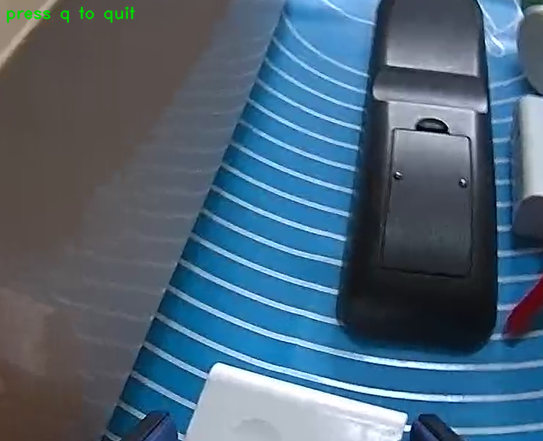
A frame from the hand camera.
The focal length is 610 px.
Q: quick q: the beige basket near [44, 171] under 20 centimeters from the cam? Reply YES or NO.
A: YES
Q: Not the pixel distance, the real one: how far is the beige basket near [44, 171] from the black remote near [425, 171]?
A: approx. 12.6 centimeters
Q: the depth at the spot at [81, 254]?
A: approx. 12.5 centimeters
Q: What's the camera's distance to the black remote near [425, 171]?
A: approx. 19.1 centimeters
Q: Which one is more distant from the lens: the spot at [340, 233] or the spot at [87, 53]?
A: the spot at [340, 233]
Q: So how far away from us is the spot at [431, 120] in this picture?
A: approx. 20.4 centimeters
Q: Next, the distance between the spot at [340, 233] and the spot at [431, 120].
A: approx. 5.0 centimeters
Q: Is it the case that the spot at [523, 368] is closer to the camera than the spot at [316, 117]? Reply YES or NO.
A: YES
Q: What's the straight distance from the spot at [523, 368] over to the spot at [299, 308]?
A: approx. 7.1 centimeters
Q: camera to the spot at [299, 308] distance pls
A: approx. 18.8 centimeters
